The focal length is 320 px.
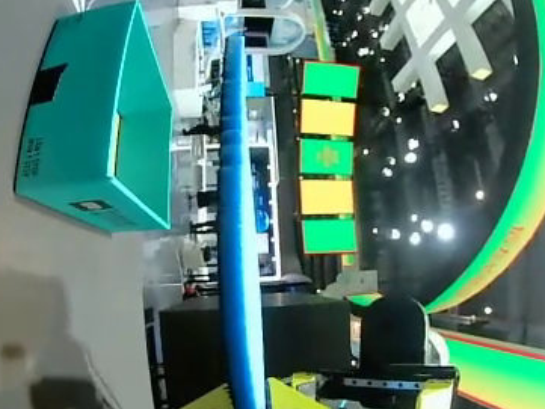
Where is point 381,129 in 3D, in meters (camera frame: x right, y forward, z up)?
(2.558, 7.220, 1.878)

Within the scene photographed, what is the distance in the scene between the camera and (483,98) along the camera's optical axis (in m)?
4.40

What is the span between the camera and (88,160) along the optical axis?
0.32 m

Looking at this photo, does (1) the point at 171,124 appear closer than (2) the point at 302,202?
Yes

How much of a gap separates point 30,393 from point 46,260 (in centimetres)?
19.0

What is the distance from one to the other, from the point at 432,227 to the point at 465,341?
2.29 m

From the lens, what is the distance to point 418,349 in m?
0.26

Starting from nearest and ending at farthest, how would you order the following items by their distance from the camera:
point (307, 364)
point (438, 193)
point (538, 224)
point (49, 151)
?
point (49, 151)
point (307, 364)
point (538, 224)
point (438, 193)

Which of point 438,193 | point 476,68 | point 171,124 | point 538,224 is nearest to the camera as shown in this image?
point 171,124

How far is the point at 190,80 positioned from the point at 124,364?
5.19m

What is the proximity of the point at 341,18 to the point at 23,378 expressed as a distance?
973.1 centimetres

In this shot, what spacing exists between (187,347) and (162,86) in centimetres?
196.6

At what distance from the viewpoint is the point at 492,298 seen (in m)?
4.12

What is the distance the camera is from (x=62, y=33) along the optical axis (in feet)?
1.17

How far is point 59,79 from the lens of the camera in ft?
1.11

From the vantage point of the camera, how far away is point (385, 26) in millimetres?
6692

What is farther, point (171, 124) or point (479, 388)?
point (479, 388)

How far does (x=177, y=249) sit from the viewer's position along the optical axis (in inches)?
221.46

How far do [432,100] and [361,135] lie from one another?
265.3 centimetres

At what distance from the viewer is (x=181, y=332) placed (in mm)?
2102

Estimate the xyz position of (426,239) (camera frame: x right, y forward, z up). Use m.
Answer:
(2.947, 5.607, -0.567)

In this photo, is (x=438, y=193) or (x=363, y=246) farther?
(x=363, y=246)

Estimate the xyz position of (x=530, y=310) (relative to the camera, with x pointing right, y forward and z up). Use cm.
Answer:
(380.0, 334.7, -131.4)
